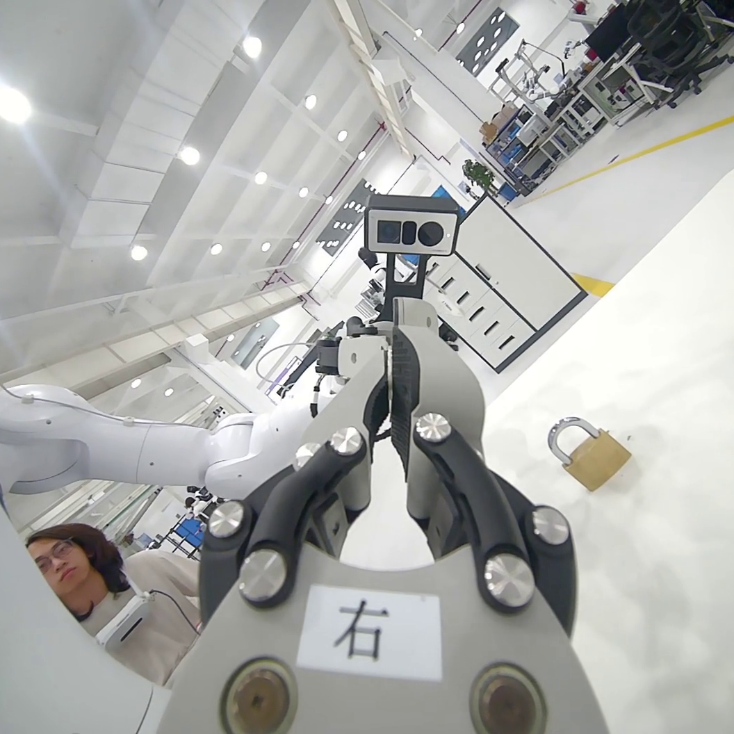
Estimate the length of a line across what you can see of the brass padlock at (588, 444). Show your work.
Physical size ~ 4.5 cm
Edge pixels: (566, 470), (602, 429)
Apparent size = sqrt((602 - 566)**2 + (470 - 429)**2) = 55 px
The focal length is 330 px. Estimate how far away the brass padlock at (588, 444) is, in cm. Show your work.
Depth = focal length * physical size / apparent size = 330 * 4.5 / 55 = 27.0 cm
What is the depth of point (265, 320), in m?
6.331
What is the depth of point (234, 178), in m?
4.393
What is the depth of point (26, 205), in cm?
252.9
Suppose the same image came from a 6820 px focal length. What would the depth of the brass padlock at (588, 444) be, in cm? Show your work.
Depth = focal length * physical size / apparent size = 6820 * 4.5 / 55 = 558.0 cm
